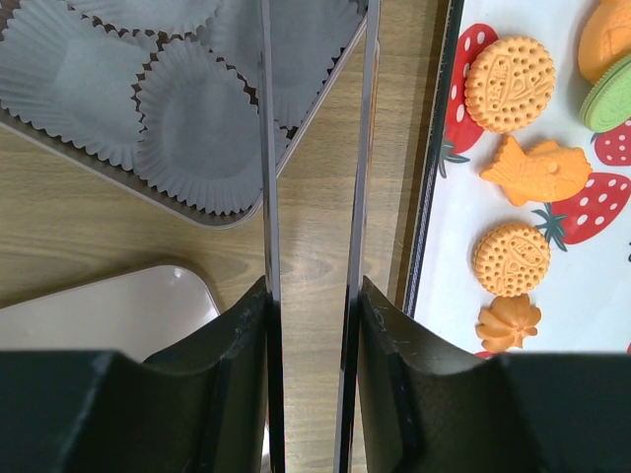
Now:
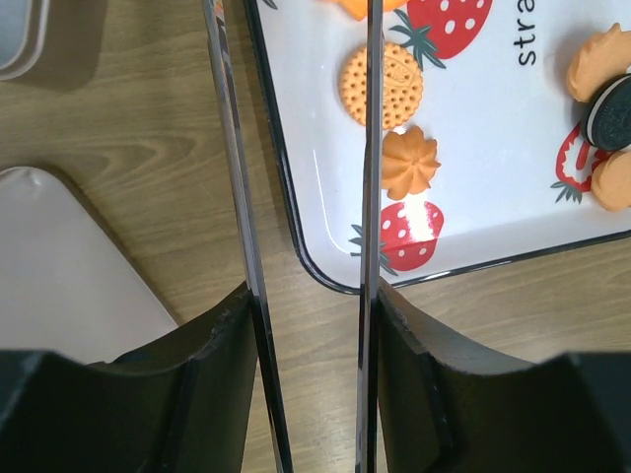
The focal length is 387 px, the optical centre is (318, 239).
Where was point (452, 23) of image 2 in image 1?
[585, 216]
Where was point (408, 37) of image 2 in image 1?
[545, 221]
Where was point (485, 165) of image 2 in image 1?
[571, 334]
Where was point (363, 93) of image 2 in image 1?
[497, 265]
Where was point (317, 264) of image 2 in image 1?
hidden
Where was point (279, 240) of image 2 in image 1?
hidden
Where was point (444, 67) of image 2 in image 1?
[565, 250]
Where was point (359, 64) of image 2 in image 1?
[502, 242]
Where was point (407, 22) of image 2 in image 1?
[549, 208]
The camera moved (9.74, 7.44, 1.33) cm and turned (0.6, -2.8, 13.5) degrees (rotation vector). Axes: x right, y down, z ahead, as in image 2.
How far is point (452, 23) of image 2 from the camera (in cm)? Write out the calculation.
Same point in image 1: (585, 216)
Lens distortion: small
Without the rotation = (585, 216) rotated by (-0.6, 2.8, -13.5) degrees = (600, 153)
Disparity in x = 600 − 452 = 148 px
Pixels from centre = 600 − 318 = 282 px
Depth = (focal length × move right − pixels from centre × move ahead) / disparity = (387 × 9.74 − 282 × 1.33) / 148 = (3769.38 − 375.06) / 148 = 3394.32 / 148 = 22.9 cm
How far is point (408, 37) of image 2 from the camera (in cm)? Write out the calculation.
Same point in image 1: (545, 221)
Lens distortion: small
Without the rotation = (545, 221) rotated by (-0.6, 2.8, -13.5) degrees = (560, 168)
Disparity in x = 560 − 408 = 152 px
Pixels from centre = 560 − 318 = 242 px
Depth = (focal length × move right − pixels from centre × move ahead) / disparity = (387 × 9.74 − 242 × 1.33) / 152 = (3769.38 − 321.86) / 152 = 3447.52 / 152 = 22.7 cm
